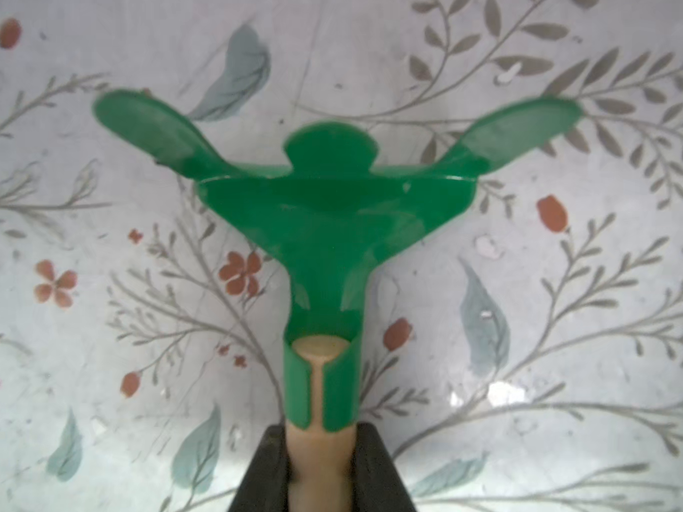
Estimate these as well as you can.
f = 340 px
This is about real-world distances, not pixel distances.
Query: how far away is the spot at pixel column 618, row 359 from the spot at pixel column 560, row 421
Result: Approximately 2.3 centimetres
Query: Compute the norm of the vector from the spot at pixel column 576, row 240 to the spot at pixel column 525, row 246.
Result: Approximately 1.3 centimetres
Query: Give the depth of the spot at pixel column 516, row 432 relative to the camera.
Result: Approximately 9.9 centimetres
